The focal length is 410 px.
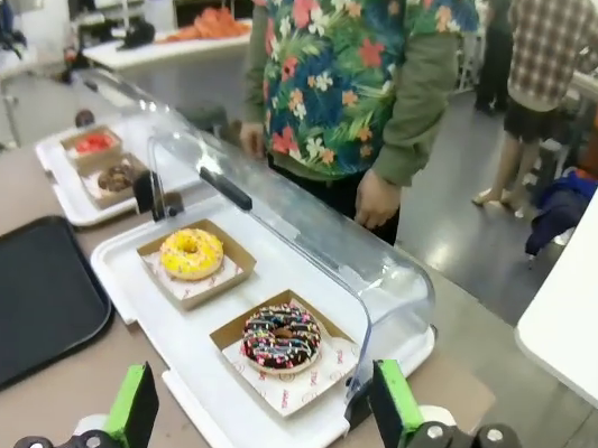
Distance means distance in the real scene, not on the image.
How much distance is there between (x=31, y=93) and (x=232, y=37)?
242.4 cm

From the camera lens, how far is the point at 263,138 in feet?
3.066

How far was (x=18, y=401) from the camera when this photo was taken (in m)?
0.390

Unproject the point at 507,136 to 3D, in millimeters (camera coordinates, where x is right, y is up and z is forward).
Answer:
(1135, 488, 1981)

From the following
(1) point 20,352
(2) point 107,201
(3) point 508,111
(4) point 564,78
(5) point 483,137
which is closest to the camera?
(1) point 20,352

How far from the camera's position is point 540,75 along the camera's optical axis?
1.577 metres

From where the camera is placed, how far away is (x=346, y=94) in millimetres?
722

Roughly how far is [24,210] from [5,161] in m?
0.309

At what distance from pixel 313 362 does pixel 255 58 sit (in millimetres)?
701

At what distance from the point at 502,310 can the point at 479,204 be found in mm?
856

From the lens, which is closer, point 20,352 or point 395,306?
point 395,306

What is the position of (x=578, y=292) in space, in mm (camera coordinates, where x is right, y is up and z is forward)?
(488, -114, 584)

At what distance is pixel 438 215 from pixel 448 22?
175.1 centimetres

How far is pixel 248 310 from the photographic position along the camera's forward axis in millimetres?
494

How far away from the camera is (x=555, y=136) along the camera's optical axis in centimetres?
204.5

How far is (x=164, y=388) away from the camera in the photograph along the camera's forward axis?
0.436 meters

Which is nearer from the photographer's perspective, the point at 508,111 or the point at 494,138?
the point at 508,111

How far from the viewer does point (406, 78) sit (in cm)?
64.5

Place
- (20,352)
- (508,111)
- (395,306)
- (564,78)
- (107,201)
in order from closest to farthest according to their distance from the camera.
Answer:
(395,306) → (20,352) → (107,201) → (564,78) → (508,111)

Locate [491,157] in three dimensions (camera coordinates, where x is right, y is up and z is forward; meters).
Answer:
(1.472, 0.520, 2.842)

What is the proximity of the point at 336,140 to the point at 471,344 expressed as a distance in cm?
109.1

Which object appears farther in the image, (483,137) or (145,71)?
(483,137)

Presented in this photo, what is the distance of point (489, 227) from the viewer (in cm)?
212.4
